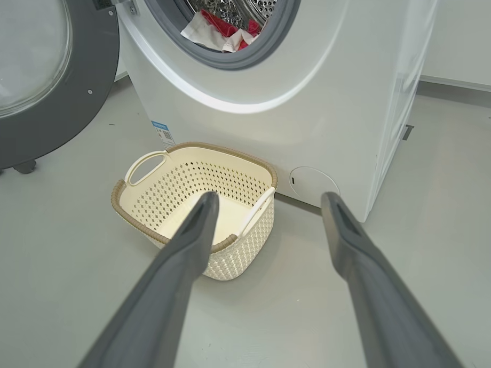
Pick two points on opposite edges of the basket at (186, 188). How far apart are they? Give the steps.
Real size ≈ 30.3 cm
Endpoints: (138, 159), (267, 238)
Apparent size = √((267 - 138)² + (238 - 159)²) = 151 px
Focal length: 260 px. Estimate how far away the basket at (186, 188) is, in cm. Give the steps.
Distance = focal length · real size / apparent size = 260 · 30.3 / 151 = 52.2 cm
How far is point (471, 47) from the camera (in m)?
0.73
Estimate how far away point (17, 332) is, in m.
0.47
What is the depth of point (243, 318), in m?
0.46
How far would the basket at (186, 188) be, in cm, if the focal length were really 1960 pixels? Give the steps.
Distance = focal length · real size / apparent size = 1960 · 30.3 / 151 = 393.3 cm
